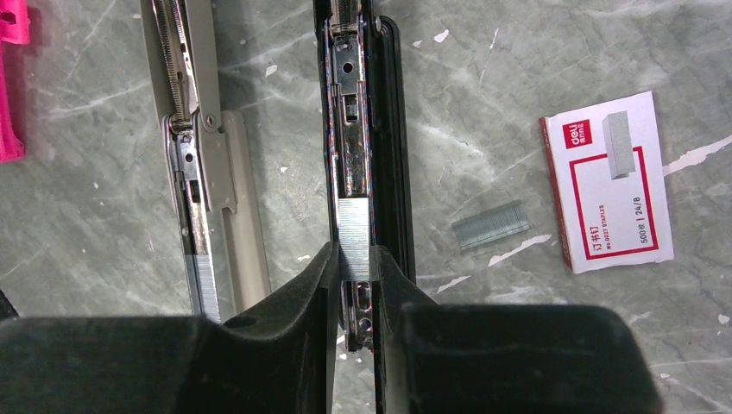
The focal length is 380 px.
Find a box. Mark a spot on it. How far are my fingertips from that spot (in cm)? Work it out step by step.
Where the fingertips would meet: at (358, 252), depth ≈ 14.9 cm
Box: at (601, 137), depth ≈ 14.8 cm
Ahead = object depth - fingertip depth = 14.8 - 14.9 = -0.1 cm
Right of the fingertips ≈ 9.7 cm
Down from the fingertips ≈ -4.6 cm
Total distance = √(ahead² + right² + down²) = √((-0.1)² + 9.7² + (-4.6)²) = 10.7 cm
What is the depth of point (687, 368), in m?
0.17
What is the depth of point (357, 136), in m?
0.15
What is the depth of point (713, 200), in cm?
15.3
